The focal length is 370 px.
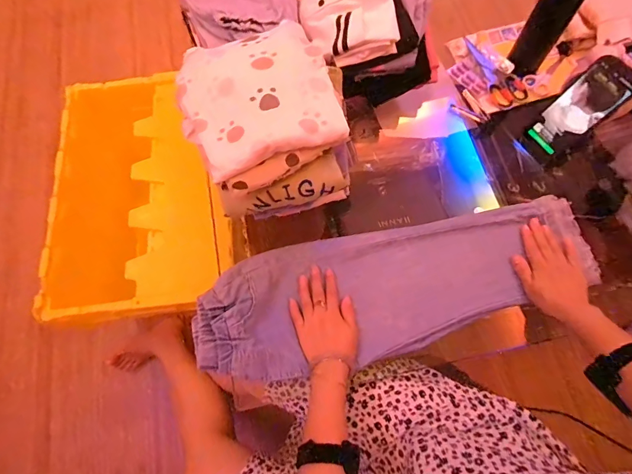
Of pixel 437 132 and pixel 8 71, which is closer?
pixel 437 132

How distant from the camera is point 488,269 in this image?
597 mm

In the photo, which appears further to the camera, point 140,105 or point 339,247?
point 140,105

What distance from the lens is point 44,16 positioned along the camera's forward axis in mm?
1423

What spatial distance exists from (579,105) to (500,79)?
0.155 m

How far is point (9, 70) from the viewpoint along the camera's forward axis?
1312 millimetres

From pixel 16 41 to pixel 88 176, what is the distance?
3.079ft

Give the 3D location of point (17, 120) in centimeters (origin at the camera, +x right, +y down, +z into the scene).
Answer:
(-105.4, -41.1, 130.7)

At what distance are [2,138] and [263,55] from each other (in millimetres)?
1322

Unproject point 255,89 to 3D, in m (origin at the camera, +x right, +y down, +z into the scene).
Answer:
(-0.073, -0.177, 0.444)

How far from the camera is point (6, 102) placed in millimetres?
1277

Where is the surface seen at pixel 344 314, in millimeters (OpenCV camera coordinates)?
(43, 118, 566)

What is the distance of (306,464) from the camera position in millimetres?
409

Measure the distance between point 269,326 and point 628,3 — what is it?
947 millimetres

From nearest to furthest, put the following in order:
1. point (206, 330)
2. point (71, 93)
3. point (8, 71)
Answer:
point (206, 330)
point (71, 93)
point (8, 71)

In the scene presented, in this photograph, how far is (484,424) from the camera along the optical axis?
0.502 meters

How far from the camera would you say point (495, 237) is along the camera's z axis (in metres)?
0.604

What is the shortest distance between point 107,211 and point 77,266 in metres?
0.162

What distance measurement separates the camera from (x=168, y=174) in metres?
0.846

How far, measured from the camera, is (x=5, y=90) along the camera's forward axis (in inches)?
50.45

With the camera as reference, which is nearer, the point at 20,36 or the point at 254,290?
the point at 254,290

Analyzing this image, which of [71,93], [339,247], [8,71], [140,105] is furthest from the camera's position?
[8,71]

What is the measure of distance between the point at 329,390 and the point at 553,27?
2.262 ft
